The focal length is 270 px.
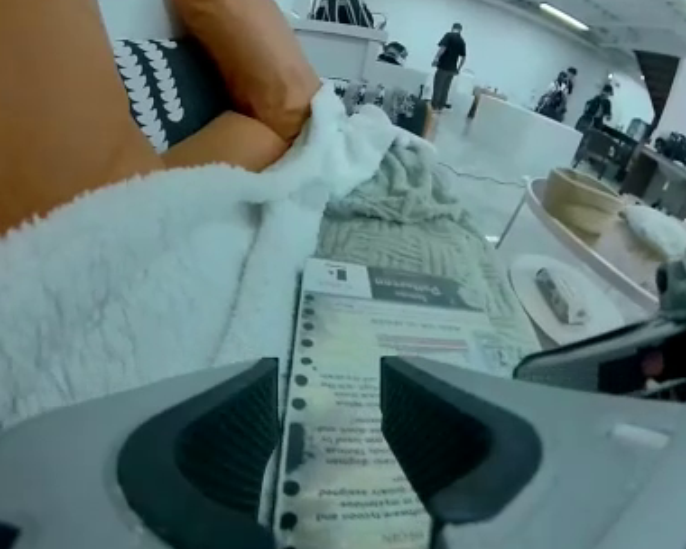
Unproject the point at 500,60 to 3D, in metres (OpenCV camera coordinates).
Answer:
(3.329, -4.219, 4.088)

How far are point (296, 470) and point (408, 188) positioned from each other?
0.47 m

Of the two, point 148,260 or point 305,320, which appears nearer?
point 148,260

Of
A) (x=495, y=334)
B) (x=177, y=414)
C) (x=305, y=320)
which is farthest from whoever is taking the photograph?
(x=495, y=334)

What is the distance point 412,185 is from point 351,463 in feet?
1.58

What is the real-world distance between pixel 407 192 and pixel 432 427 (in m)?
0.41

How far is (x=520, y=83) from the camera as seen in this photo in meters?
4.30

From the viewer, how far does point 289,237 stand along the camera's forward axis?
27.7 centimetres

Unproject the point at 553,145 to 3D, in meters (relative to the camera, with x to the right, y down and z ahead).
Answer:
(2.444, -1.380, 2.469)

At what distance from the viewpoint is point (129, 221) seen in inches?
3.67

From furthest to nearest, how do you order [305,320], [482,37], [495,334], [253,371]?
[482,37]
[495,334]
[305,320]
[253,371]

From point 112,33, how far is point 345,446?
56.8 cm

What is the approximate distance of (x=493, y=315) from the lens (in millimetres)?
332

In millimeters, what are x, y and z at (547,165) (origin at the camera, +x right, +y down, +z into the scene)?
(2442, -1195, 2629)

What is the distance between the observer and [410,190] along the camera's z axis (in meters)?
0.44

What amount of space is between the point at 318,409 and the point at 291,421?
1.6 centimetres

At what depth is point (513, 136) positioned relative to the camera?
2632mm

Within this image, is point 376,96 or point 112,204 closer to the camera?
point 112,204

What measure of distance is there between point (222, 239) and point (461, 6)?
6.48m

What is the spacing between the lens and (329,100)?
618mm

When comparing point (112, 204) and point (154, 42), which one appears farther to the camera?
point (154, 42)

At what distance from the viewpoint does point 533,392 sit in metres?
0.07

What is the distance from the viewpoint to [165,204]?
115 mm
